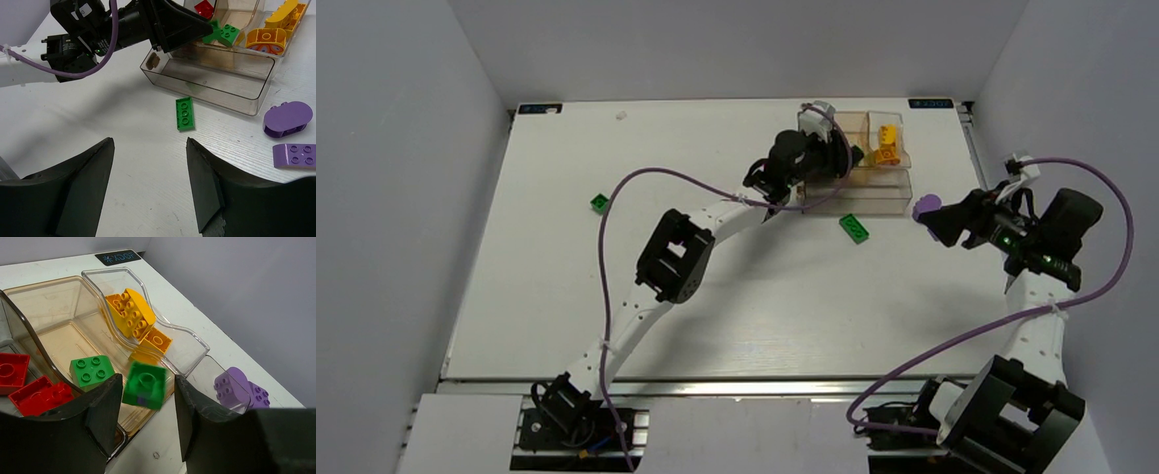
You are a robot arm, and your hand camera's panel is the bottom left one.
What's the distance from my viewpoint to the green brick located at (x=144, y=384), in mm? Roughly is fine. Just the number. 144
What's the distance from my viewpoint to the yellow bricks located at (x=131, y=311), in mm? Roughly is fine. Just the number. 245
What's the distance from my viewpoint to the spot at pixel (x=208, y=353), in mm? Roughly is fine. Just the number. 348
